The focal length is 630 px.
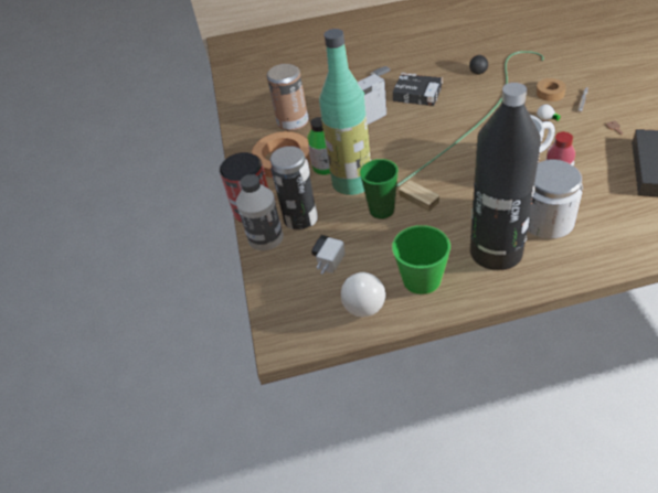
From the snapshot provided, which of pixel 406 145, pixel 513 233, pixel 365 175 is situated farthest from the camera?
pixel 406 145

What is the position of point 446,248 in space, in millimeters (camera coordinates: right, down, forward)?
(180, 3, 953)

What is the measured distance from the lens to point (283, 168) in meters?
1.010

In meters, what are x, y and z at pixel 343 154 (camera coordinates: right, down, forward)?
(0.026, -0.159, 1.094)

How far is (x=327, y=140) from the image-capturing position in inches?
43.07

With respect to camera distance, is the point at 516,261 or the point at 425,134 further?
the point at 425,134

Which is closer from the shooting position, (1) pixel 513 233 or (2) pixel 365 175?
(1) pixel 513 233

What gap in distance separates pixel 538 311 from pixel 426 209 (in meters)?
0.270

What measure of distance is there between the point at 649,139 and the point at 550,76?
0.305 metres

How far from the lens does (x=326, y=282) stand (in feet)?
3.366

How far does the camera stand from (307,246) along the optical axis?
1087 mm

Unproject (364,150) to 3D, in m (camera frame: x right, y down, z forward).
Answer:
(0.063, -0.169, 1.106)

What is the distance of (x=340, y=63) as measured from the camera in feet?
3.252

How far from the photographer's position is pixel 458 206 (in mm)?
1109

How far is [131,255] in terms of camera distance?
6.564 feet

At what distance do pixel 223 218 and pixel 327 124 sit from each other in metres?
1.065

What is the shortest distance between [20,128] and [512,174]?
7.459 feet

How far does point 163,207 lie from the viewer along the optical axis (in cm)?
213.6

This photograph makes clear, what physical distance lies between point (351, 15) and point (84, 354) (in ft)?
3.781

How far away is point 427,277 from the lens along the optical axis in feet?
3.088

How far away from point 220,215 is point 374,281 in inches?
48.24

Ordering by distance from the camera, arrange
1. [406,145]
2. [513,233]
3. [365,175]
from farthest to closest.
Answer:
[406,145], [365,175], [513,233]

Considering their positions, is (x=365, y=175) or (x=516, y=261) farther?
(x=365, y=175)
